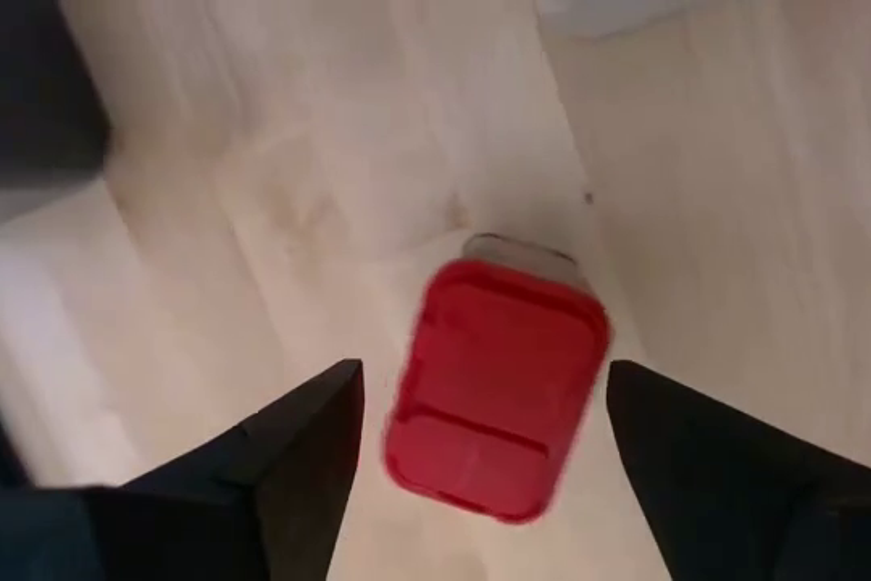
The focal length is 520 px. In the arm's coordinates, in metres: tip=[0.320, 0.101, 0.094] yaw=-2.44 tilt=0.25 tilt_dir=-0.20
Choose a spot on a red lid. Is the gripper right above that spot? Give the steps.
Red lid: pixel (495, 392)
Going straight down, the gripper lands at: (496, 362)
Error right in the image ≈ 0.000 m
Error up in the image ≈ -0.008 m
Image right, in the arm's axes = (cos(yaw), sin(yaw)) = (cos(-2.44), sin(-2.44)) = (-0.764, -0.645)
Image up, in the arm's axes = (-sin(yaw), cos(yaw)) = (0.645, -0.764)
Move = error right × image right + error up × image up = 0.000 × (-0.764, -0.645) + (-0.008) × (0.645, -0.764) = (-0.005, 0.006) m
Goal = tip + move = (0.320, 0.101) + (-0.005, 0.006) = (0.315, 0.107) m
Distance to move = √((-0.005)² + 0.006²) = 0.008 m
Lined up (within 0.02 m)? 0.008 < 0.02, so yes
